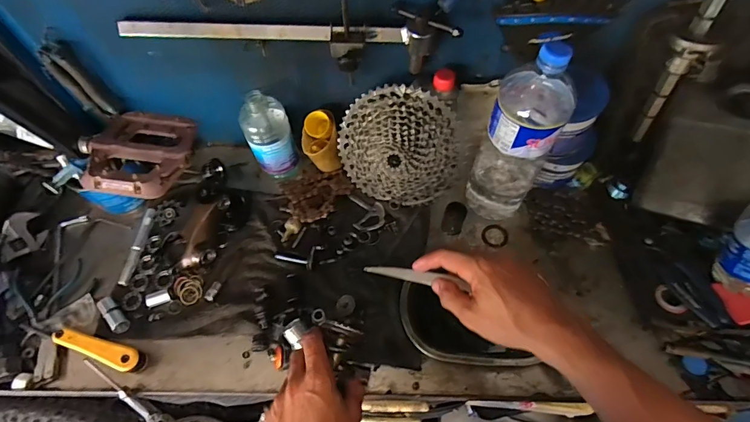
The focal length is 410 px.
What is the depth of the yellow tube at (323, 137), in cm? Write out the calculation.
Endpoints: (318, 109), (326, 172)
Physical span ≈ 10.6 cm
Span in the image = √((326 − 318)² + (172 − 109)²) = 64 px
Distance = focal length × physical span ÷ span in the image = 410 × 10.6 ÷ 64 = 67.9 cm
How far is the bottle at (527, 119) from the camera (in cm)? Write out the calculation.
Endpoints: (564, 42), (478, 215)
Physical span ≈ 26.4 cm
Span in the image = √((564 − 478)² + (215 − 42)²) = 193 px
Distance = focal length × physical span ÷ span in the image = 410 × 26.4 ÷ 193 = 56.1 cm
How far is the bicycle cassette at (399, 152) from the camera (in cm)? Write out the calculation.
Endpoints: (337, 145), (461, 144)
Physical span ≈ 19.0 cm
Span in the image = √((461 − 337)² + (145 − 144)²) = 124 px
Distance = focal length × physical span ÷ span in the image = 410 × 19.0 ÷ 124 = 62.8 cm
